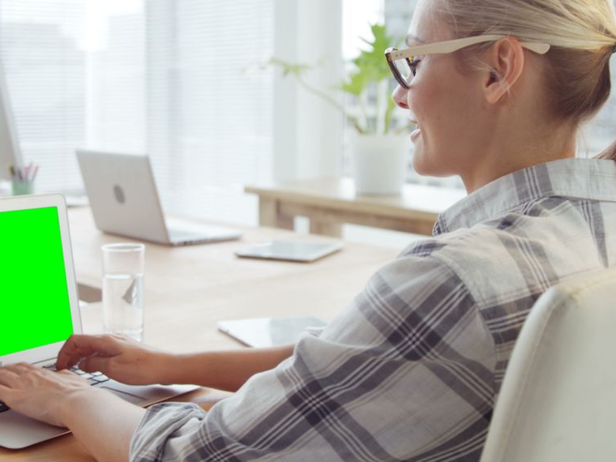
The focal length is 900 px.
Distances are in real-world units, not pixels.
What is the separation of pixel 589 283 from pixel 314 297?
43.8 inches

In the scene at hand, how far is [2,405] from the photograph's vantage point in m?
1.10

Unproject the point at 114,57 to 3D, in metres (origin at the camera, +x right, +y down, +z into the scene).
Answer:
(-0.98, -0.88, 4.52)

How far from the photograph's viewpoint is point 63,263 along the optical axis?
1.28m

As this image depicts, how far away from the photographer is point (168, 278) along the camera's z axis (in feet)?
6.22

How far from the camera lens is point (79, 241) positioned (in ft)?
7.61

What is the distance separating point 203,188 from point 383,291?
399 centimetres

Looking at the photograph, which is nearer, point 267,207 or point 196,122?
point 267,207

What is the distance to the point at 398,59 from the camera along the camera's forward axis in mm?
1075

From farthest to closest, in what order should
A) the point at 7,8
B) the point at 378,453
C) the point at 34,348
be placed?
the point at 7,8, the point at 34,348, the point at 378,453

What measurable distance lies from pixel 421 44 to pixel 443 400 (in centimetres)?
43

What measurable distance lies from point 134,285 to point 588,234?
76 centimetres

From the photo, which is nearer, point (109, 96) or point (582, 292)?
point (582, 292)

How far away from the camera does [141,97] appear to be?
4644 millimetres

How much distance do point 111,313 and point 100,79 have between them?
10.8 feet

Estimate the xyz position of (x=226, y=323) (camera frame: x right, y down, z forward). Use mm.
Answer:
(-137, 156, 1503)

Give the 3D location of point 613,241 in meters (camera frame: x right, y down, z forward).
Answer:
(0.31, 0.01, 0.92)

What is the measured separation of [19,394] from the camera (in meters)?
1.07

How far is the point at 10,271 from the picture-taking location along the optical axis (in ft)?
3.95

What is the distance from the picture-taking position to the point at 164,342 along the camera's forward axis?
1410 mm

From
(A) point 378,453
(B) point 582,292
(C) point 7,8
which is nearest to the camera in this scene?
(B) point 582,292

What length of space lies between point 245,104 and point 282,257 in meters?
2.54

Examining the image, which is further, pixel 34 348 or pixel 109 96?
pixel 109 96
